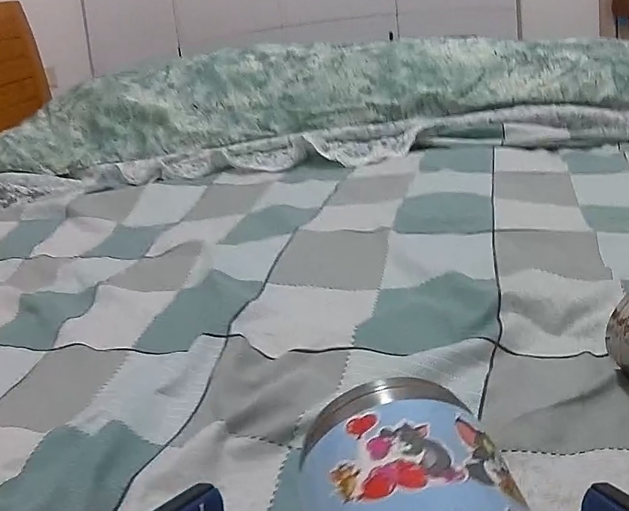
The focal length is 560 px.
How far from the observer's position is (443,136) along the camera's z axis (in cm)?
84.1

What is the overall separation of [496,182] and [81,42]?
2.135 metres

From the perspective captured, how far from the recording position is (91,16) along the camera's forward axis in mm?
2166

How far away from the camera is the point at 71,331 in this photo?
486 millimetres

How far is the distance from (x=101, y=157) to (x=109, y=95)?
18.6cm

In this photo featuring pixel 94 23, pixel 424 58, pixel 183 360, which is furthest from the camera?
pixel 94 23

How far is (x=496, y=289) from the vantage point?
40.9 centimetres

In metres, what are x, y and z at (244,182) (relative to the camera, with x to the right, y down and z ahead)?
(-0.103, -0.108, 0.815)

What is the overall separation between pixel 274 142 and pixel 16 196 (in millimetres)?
530

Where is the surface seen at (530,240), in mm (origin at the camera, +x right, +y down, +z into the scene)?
(198, -18, 496)

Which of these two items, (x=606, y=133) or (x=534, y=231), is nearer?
(x=534, y=231)

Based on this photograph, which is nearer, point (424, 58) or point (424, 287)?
point (424, 287)

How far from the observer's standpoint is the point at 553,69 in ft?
2.813

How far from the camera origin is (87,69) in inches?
87.35

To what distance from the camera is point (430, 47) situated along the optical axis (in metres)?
0.966

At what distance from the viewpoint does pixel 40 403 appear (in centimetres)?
38.5

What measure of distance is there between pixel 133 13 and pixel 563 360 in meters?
2.301

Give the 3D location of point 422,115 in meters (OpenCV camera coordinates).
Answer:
(0.166, -0.229, 0.883)

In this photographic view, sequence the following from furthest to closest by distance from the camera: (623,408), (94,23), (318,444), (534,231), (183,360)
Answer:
(94,23), (534,231), (183,360), (623,408), (318,444)

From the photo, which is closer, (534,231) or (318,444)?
(318,444)

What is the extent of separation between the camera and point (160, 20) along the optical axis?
6.938ft

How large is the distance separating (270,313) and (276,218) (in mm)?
231

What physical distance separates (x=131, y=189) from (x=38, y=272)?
24.4cm
